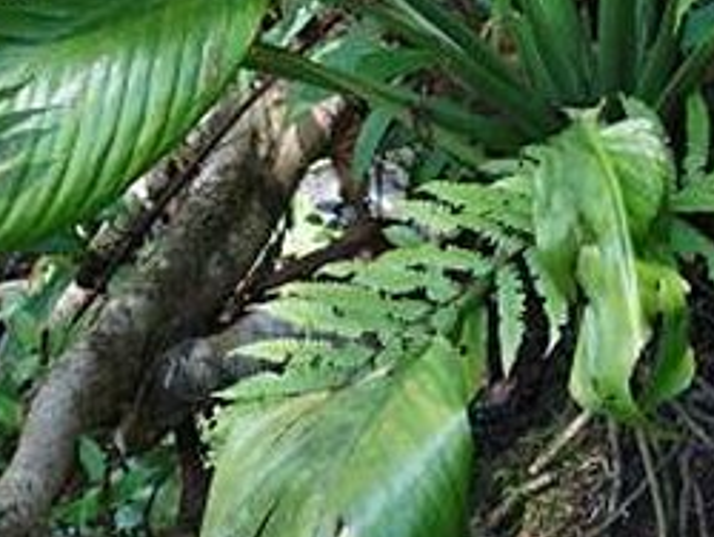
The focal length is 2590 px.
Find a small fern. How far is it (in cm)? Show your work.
Position in the image: (412, 289)
Edges: (224, 392), (532, 224)
Size in pixels = √((532 - 224)² + (392 - 224)²) = 351 px
Physical size ≈ 31.6 cm
Depth = focal length · physical size / size in pixels = 2590 · 31.6 / 351 = 233.2 cm
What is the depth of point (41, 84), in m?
2.300
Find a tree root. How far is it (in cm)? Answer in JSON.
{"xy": [132, 344], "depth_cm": 274.1}
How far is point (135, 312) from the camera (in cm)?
276.4
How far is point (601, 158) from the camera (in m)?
2.243
